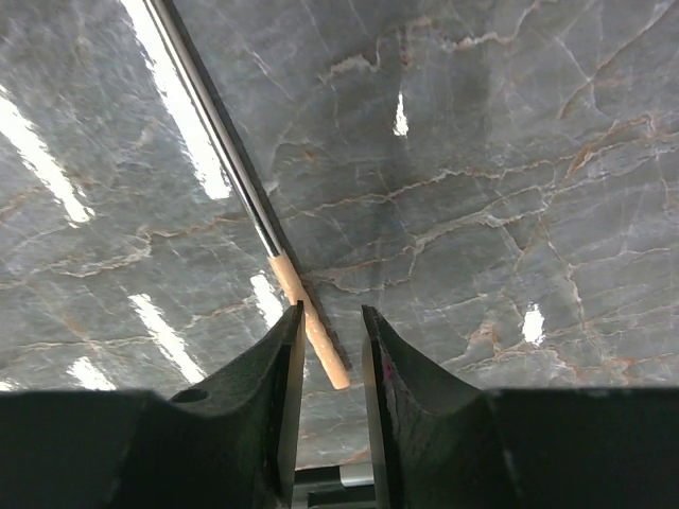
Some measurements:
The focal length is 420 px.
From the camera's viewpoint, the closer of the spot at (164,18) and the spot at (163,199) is the spot at (164,18).
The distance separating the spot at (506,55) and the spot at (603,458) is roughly 0.103 m.
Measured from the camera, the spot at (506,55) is 0.105 m away.
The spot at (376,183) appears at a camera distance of 0.129 m.
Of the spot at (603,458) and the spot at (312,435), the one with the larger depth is the spot at (312,435).
